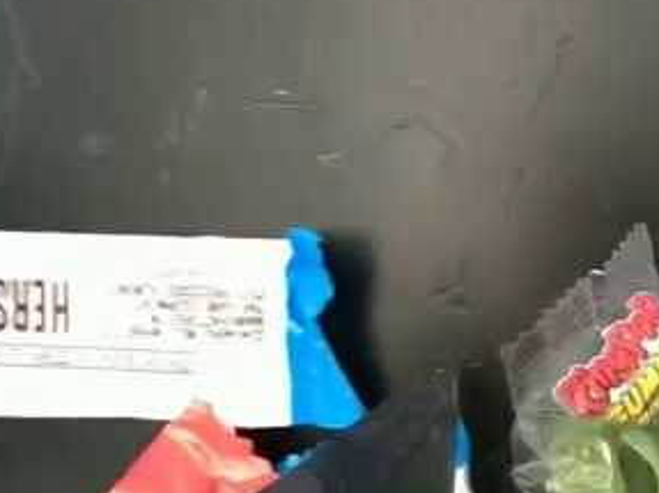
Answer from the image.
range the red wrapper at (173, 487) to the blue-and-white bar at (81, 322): 1.3 inches.
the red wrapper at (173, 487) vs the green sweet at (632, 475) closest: The green sweet.
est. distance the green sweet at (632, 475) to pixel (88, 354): 3.7 inches.
